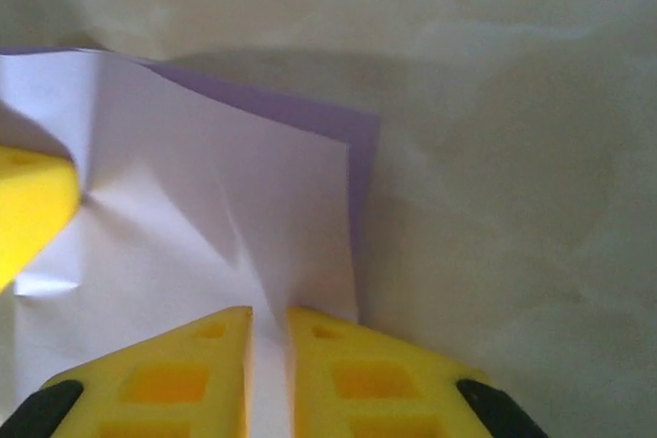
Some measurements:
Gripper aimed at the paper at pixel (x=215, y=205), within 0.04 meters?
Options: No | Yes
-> Yes
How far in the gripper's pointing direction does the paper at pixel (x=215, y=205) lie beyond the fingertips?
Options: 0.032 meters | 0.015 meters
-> 0.015 meters
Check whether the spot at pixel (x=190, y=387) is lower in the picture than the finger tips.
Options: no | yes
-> yes
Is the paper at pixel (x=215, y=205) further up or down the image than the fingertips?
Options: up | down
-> up
